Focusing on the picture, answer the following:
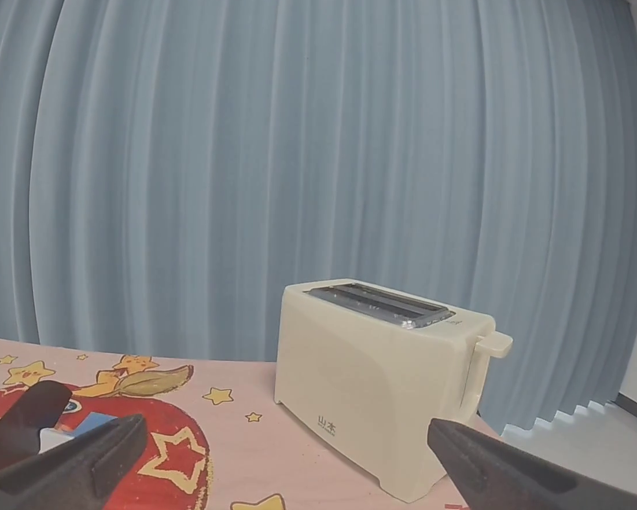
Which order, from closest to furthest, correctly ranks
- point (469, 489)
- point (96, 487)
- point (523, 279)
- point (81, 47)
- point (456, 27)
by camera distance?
point (96, 487), point (469, 489), point (81, 47), point (456, 27), point (523, 279)

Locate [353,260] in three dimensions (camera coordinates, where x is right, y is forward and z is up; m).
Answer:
(0.118, 1.021, -0.018)

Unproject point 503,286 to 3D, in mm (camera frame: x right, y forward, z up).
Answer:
(764, 1141, -120)

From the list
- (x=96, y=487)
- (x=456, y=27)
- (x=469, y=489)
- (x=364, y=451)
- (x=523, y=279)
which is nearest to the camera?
(x=96, y=487)

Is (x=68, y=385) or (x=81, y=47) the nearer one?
(x=68, y=385)

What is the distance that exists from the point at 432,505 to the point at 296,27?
1193mm

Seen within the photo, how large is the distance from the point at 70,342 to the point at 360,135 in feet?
4.132

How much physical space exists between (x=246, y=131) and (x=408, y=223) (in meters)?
0.615

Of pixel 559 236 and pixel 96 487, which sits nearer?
pixel 96 487

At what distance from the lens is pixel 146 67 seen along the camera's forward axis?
789 mm

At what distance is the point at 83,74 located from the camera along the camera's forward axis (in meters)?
0.757

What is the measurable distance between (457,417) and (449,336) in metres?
0.084

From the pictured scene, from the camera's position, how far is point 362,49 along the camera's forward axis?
36.07 inches

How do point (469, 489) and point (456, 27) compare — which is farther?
point (456, 27)

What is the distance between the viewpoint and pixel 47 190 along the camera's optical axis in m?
0.756

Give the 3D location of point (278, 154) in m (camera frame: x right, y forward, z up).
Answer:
(-0.122, 0.908, 0.314)

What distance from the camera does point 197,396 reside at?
0.359 metres

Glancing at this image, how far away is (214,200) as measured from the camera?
0.889 m

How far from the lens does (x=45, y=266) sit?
776mm

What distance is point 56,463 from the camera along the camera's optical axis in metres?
0.043

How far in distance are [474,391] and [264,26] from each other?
1.113 meters

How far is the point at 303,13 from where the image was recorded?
863 millimetres

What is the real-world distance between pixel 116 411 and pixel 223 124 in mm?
832
